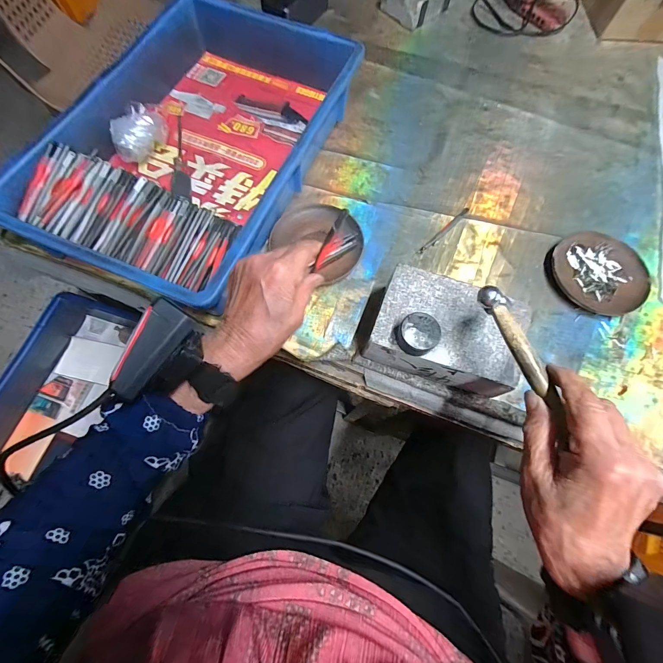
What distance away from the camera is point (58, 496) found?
21.8 centimetres

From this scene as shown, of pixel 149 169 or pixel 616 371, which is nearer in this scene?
pixel 616 371

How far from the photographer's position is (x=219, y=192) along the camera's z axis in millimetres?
441

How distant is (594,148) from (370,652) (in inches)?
27.12

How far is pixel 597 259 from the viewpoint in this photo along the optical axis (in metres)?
0.427

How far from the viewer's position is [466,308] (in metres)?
0.336

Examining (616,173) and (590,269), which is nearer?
(590,269)

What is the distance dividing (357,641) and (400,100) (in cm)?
65.3

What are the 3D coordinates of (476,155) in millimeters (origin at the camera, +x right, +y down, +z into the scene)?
(213, -258, 483)

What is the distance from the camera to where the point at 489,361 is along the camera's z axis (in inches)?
12.52

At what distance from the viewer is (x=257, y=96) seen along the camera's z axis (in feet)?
1.656

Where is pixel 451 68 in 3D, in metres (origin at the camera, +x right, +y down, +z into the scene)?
(0.201, -0.441, 0.551)

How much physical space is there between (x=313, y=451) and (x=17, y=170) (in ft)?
1.500

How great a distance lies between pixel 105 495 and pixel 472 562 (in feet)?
1.329

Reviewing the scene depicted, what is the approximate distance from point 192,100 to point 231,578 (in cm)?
61.2

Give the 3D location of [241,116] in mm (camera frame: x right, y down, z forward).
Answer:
(-134, -322, 490)

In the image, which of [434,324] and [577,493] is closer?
[577,493]

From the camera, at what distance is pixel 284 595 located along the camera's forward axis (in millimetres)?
260

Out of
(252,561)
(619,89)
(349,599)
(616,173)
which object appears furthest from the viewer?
(619,89)

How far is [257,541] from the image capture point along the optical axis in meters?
0.365

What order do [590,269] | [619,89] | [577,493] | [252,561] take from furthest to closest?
[619,89]
[590,269]
[252,561]
[577,493]

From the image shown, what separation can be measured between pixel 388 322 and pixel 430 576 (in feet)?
0.930

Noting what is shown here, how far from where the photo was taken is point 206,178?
448 mm
